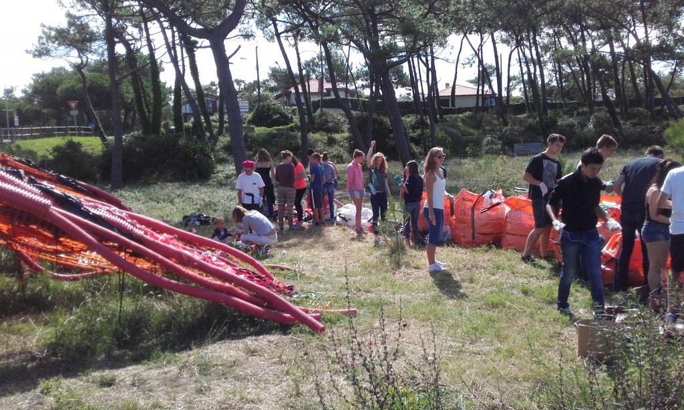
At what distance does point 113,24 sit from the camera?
20.5 meters

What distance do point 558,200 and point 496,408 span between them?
2.50 meters

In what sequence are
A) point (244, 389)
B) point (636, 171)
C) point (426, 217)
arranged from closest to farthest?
point (244, 389) → point (636, 171) → point (426, 217)

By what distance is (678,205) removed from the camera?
4695 mm

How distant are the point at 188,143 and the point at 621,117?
2850 centimetres

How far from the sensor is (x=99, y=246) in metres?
4.88

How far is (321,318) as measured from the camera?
216 inches

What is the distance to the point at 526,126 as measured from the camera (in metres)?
37.2

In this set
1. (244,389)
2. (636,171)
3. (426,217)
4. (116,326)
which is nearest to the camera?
(244,389)

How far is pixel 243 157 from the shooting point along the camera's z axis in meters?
14.2

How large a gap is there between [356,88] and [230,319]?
143 ft

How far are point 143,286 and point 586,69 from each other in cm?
3882

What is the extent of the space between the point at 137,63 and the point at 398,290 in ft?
104

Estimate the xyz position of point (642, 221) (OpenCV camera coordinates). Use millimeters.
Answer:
(3074, 168, 5969)

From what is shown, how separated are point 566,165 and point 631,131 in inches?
967

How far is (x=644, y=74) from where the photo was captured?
123ft

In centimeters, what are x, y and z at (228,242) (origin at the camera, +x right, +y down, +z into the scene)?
(-168, 55, 860)

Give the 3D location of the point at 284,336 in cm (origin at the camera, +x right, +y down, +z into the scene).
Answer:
(-50, 114, 507)

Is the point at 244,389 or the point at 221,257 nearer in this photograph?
the point at 244,389

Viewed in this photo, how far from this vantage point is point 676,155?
1448 cm

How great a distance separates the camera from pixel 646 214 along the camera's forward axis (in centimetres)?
532

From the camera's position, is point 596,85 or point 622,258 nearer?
point 622,258
